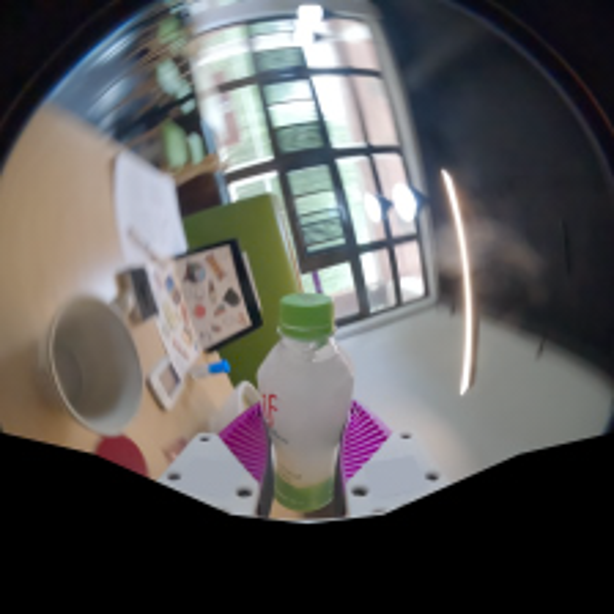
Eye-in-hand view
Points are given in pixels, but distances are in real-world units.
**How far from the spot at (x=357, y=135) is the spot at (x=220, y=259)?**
About 308 centimeters

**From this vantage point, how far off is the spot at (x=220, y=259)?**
About 55 centimeters

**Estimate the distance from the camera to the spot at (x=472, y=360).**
About 106 centimeters

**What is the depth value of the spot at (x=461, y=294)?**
About 273 centimeters

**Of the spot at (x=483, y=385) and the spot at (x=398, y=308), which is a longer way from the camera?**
The spot at (x=398, y=308)

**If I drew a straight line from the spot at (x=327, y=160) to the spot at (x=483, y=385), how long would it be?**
About 300 centimeters

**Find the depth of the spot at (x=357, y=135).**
About 256 centimeters

